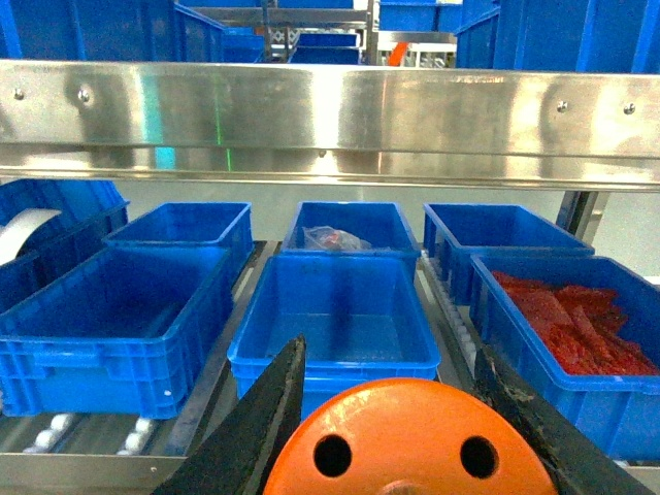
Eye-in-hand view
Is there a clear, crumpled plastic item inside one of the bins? Yes, a clear crumpled plastic item is in one of the bins.
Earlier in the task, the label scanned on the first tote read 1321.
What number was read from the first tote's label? 1321
Distance of the spot at (408,443) from the lens? 0.063 m
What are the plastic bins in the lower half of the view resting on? A metal roller conveyor
Estimate, in the real 3D scene, the distance from the spot at (408,443) to point (586,387). 0.645 m
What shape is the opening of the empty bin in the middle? Roughly rectangular
